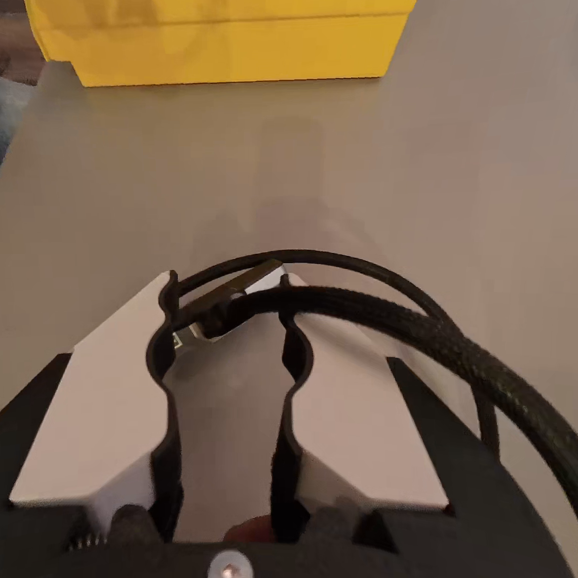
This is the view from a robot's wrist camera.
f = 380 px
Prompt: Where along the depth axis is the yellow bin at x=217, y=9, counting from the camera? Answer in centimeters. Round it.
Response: Approximately 29cm.

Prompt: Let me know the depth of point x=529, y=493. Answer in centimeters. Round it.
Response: Approximately 20cm.

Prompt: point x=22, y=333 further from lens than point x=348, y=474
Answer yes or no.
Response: Yes.

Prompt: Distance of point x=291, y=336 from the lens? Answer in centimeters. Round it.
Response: Approximately 11cm.

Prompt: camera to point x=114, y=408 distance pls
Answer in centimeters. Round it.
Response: Approximately 7cm.

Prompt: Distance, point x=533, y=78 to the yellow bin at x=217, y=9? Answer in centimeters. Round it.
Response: Approximately 27cm.

